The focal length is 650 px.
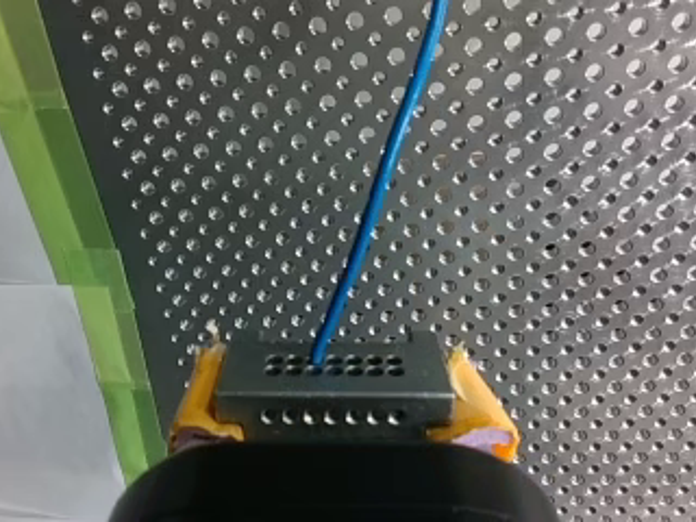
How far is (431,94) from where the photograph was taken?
36.1cm

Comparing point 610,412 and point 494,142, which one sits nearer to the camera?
point 494,142

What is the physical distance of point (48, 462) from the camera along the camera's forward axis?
0.54 meters

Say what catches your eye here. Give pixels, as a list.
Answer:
- black connector [336, 396]

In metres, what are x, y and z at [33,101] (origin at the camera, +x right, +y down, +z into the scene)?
(-0.187, -0.095, 0.388)

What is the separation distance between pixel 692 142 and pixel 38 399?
48.2cm

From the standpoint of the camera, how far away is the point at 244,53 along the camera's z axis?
36.2 cm

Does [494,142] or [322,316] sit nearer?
[494,142]

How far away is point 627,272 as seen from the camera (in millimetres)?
394

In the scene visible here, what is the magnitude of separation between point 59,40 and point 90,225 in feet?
0.37

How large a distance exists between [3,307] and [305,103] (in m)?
0.27

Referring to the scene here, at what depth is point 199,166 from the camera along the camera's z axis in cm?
39.5

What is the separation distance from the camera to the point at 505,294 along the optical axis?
410 millimetres

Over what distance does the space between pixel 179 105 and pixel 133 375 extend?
0.675 feet

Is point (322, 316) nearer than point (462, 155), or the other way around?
point (462, 155)

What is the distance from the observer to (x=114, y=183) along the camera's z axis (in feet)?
1.33

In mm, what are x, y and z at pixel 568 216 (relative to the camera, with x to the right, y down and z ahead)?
(127, -25, 383)

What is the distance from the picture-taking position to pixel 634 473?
45.9cm
